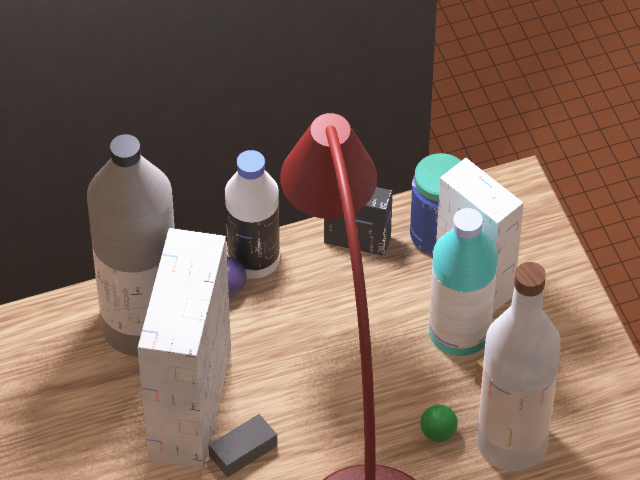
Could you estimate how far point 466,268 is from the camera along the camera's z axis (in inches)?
109.67

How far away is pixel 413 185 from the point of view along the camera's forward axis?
2.926 meters

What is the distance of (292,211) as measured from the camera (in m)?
3.578

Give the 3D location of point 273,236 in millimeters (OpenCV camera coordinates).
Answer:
(-51, -4, 2923)

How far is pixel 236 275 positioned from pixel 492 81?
117.2cm

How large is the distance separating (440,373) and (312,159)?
336 millimetres

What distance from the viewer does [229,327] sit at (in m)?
2.865

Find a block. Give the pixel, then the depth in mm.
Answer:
[243,445], 2806 mm

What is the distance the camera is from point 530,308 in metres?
2.618

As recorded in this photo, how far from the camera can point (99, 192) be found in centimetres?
271.7

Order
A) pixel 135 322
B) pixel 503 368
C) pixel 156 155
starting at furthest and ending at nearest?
pixel 156 155 > pixel 135 322 > pixel 503 368

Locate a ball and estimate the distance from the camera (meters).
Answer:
(439, 423), 2.807 meters

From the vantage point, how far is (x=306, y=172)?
2698 millimetres

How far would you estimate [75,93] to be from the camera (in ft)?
10.626

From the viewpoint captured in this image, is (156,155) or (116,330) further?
(156,155)

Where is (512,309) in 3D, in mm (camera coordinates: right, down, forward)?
(191, 69, 2637)

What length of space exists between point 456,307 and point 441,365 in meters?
0.092

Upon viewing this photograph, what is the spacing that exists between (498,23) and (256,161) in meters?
1.297

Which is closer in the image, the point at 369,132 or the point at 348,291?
the point at 348,291
